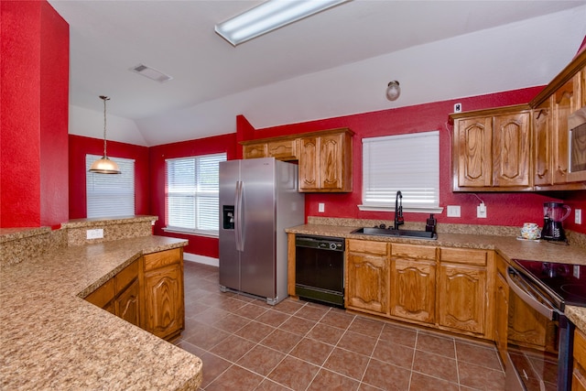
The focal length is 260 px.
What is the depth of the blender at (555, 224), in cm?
231.2
